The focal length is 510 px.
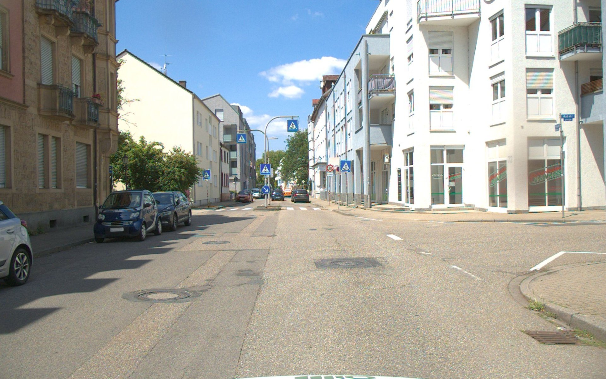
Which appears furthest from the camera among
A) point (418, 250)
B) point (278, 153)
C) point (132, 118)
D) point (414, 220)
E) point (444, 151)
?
point (132, 118)

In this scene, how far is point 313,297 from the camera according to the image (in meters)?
7.12

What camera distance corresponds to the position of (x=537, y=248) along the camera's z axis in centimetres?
1156

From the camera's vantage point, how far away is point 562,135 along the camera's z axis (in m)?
23.5

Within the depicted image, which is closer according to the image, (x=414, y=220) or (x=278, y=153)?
(x=414, y=220)

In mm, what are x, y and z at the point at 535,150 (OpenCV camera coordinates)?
(10431, -1554, 23389)

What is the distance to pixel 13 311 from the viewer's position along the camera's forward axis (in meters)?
6.75

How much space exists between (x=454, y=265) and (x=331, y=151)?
43.2 m

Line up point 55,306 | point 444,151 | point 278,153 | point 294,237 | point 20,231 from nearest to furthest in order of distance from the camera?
point 55,306
point 20,231
point 294,237
point 444,151
point 278,153

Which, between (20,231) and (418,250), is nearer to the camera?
(20,231)

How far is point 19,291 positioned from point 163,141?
3837 cm

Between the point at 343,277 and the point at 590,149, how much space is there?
65.1 ft

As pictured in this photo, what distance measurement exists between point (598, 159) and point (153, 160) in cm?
3171

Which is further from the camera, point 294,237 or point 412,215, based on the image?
point 412,215

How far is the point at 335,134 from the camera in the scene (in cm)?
4901

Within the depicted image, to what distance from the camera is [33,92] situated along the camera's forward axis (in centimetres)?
1730

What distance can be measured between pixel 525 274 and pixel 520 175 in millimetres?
15603

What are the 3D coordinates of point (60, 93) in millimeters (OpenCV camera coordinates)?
(-9221, -3277, 18973)

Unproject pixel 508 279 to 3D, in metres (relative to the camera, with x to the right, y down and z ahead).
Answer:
(3.29, 1.45, 8.35)

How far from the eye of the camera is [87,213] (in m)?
21.5

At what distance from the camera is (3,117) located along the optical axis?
50.6 ft

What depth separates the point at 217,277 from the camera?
8878 millimetres

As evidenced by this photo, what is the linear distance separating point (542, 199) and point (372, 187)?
1671 centimetres
